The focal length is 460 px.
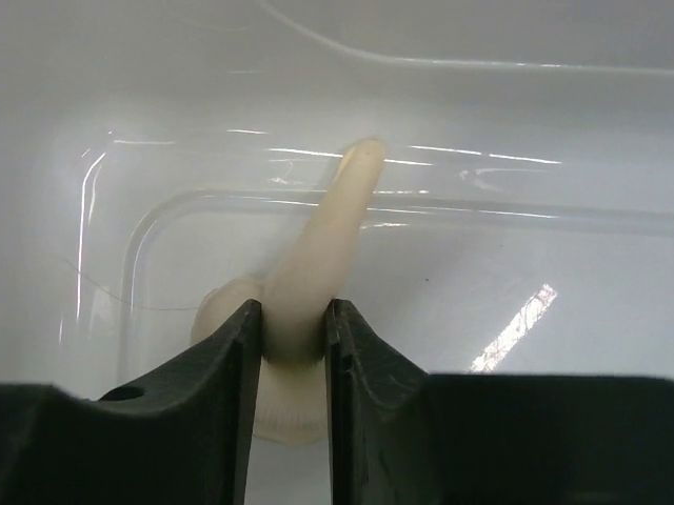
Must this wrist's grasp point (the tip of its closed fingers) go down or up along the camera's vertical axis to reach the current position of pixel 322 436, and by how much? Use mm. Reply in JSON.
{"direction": "down", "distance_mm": 45}

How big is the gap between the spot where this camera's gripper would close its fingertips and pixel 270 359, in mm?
18

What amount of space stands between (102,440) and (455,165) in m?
0.144

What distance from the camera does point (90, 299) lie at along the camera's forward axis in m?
0.159

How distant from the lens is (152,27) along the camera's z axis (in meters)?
0.152

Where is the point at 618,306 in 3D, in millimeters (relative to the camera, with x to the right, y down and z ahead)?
(98, 19, 162)

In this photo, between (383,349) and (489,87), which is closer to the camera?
(383,349)

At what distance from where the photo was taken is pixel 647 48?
0.147 meters

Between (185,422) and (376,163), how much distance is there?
121 mm

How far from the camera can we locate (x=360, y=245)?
0.531 ft

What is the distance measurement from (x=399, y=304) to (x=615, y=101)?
96 millimetres

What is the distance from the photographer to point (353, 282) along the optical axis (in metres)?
0.162

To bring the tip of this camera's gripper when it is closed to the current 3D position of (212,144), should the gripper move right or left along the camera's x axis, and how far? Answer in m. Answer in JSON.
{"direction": "left", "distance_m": 0.030}

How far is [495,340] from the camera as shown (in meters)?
0.162

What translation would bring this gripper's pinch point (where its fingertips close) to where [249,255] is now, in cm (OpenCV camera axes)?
(-1.7, -1.8, 1.3)

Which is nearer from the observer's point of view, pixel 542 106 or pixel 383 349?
pixel 383 349

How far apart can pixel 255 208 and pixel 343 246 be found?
3.4 centimetres

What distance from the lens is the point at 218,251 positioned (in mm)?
162

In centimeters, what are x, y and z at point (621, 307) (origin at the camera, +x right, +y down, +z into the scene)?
(10.0, 1.9, 16.2)

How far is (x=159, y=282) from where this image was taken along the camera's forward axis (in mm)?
161

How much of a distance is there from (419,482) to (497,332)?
0.130 meters

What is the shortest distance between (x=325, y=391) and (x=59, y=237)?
4.22 inches

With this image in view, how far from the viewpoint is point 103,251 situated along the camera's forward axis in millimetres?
160

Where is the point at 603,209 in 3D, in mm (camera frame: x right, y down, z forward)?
(93, -15, 162)
